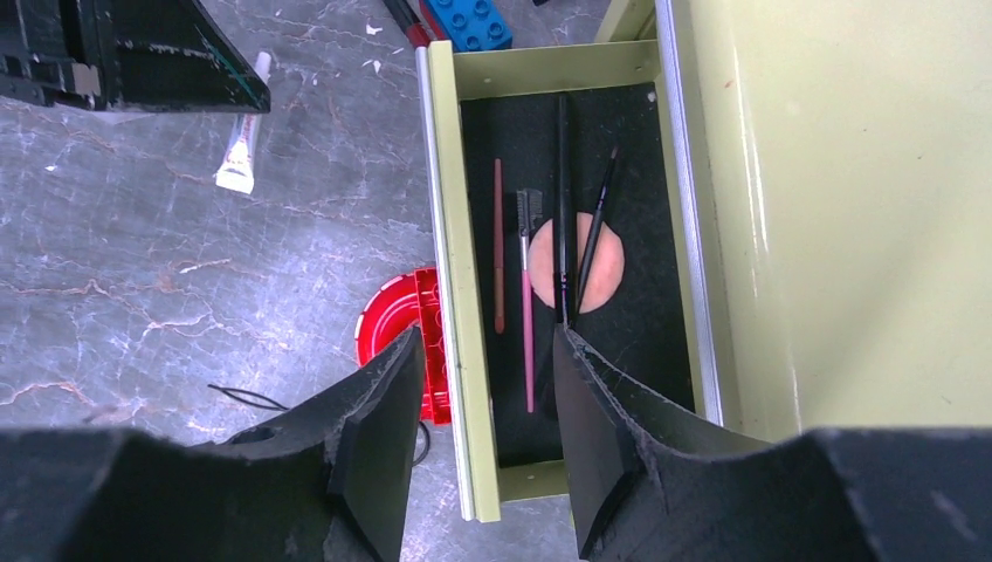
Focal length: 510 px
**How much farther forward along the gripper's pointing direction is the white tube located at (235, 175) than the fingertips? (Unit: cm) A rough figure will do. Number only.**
18

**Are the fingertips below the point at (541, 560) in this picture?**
no

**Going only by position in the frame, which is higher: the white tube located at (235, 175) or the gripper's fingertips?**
the white tube located at (235, 175)

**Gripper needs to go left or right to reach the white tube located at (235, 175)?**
left

